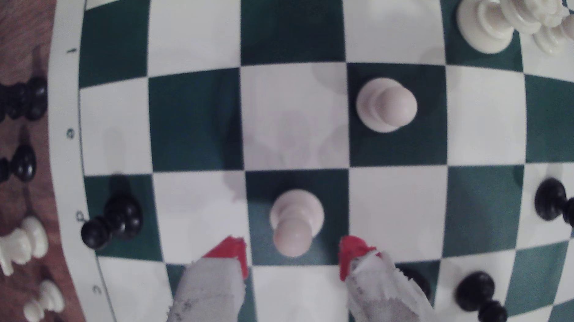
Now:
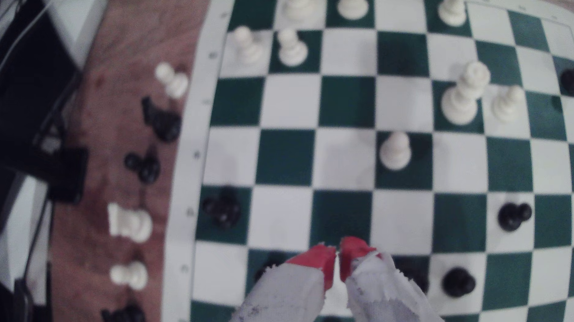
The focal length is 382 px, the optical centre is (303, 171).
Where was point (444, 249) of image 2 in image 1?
[460, 250]
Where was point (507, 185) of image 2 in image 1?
[550, 153]
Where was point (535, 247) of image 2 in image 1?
[571, 237]
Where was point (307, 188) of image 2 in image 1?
[238, 169]
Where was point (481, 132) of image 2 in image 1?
[518, 67]
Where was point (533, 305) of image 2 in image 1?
[557, 304]
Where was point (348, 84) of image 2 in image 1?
out of view
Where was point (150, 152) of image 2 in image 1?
[22, 137]
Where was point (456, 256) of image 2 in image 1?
[475, 258]
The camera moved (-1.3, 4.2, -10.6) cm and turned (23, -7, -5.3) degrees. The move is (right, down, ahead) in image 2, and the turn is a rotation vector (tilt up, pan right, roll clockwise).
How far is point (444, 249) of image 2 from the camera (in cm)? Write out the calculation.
Match in image 1: (460, 250)
Lens distortion: too large to triangulate
Estimated depth ≈ 21.3 cm
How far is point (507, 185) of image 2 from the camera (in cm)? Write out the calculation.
Match in image 1: (550, 153)
Lens distortion: too large to triangulate
Estimated depth ≈ 21.5 cm
